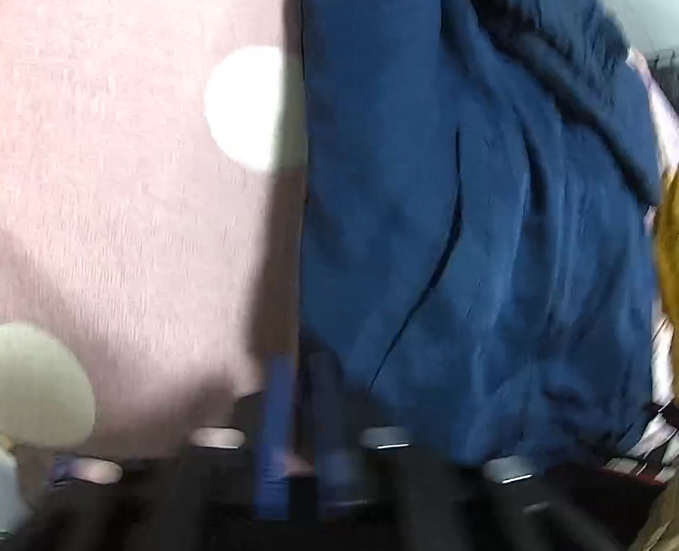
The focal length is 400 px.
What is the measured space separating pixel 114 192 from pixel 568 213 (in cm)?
29.4

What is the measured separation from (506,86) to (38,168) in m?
0.283

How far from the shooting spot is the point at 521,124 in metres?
0.233

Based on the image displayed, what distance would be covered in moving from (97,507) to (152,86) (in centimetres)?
19.4

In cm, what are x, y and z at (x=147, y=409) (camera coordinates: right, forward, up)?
(-9.5, 17.6, -6.9)

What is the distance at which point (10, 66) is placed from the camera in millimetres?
128

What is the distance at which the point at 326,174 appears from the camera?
190 millimetres

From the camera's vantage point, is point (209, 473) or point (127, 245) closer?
point (209, 473)

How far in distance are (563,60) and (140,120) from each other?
1.072 ft

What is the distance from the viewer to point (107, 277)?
0.165 m

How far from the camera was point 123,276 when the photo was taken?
168mm

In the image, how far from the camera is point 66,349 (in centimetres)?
15.8

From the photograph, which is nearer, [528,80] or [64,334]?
[64,334]

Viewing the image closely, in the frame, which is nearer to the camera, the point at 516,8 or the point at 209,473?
the point at 209,473

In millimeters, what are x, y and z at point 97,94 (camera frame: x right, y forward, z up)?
(-121, 159, 92)

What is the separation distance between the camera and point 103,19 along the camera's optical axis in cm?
15.4

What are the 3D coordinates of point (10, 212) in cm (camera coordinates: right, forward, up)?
(-15.5, 14.0, 2.9)

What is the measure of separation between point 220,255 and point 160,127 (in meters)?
0.074

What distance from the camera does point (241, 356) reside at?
196 millimetres

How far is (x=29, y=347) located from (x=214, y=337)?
0.317 ft

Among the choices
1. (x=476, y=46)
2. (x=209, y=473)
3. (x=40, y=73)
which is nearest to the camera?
(x=209, y=473)

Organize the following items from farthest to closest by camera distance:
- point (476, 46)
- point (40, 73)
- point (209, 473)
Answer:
point (476, 46) > point (40, 73) > point (209, 473)

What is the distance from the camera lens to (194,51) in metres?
0.185
